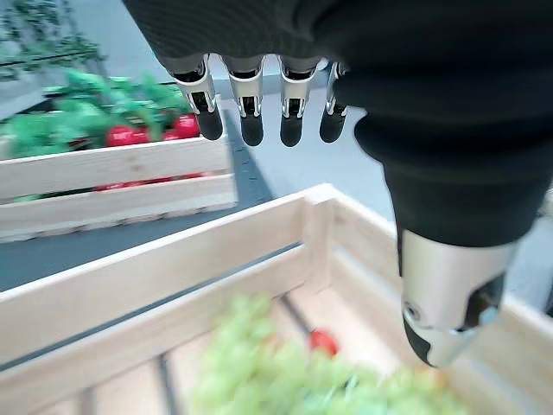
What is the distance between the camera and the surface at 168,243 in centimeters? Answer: 22.4
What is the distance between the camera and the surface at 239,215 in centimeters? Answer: 24.9
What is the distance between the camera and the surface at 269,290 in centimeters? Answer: 30.6
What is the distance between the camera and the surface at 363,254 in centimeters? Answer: 26.9
